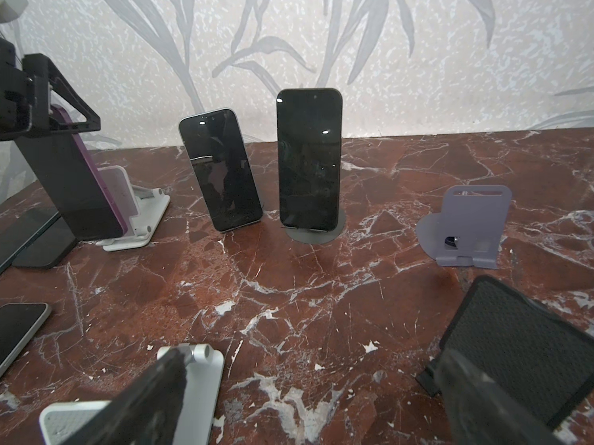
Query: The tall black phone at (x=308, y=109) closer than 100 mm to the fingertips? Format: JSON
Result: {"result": false}
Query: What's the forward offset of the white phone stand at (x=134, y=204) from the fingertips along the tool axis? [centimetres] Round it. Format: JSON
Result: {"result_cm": 27}
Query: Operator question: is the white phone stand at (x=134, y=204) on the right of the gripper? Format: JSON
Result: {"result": false}
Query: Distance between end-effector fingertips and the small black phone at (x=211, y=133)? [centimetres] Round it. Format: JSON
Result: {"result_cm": 30}
